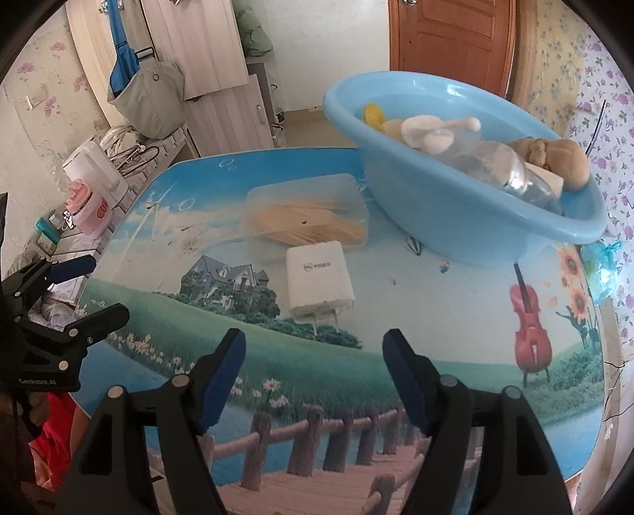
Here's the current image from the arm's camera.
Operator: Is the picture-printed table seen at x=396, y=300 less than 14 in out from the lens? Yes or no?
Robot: yes
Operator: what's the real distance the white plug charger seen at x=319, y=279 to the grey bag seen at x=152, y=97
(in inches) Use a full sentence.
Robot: A straight line from the white plug charger seen at x=319, y=279 to the grey bag seen at x=152, y=97 would be 34.7 in long.
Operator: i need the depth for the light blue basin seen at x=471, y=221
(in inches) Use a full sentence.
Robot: Measured from the camera, the light blue basin seen at x=471, y=221 is 4.2 in away.
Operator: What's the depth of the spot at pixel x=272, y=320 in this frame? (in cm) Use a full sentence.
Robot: Relative to the camera, the spot at pixel x=272, y=320 sits at a depth of 15.6 cm.
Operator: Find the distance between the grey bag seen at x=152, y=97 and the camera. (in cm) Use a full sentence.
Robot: From the viewpoint of this photo, the grey bag seen at x=152, y=97 is 52.6 cm away.
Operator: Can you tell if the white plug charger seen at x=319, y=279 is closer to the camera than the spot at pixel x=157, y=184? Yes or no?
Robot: yes
